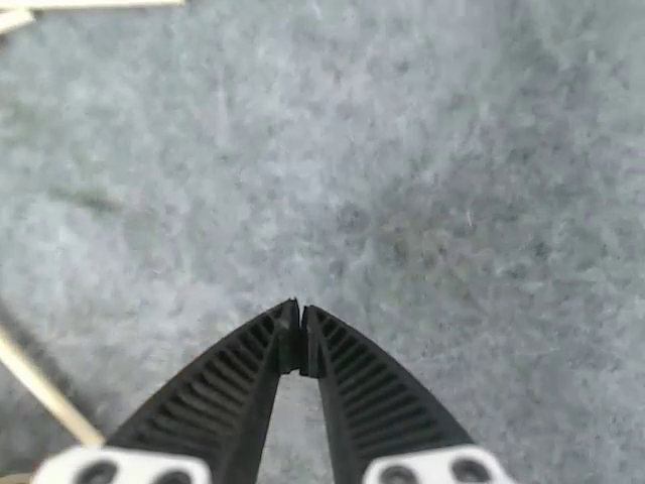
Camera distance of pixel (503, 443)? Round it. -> Around 16 centimetres
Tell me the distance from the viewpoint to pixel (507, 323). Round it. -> Around 16 centimetres
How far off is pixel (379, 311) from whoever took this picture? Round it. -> Around 16 centimetres
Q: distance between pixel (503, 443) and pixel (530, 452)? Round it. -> Around 1 centimetre
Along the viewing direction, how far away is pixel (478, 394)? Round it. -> Around 16 centimetres
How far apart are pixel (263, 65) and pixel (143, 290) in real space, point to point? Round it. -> Around 9 centimetres
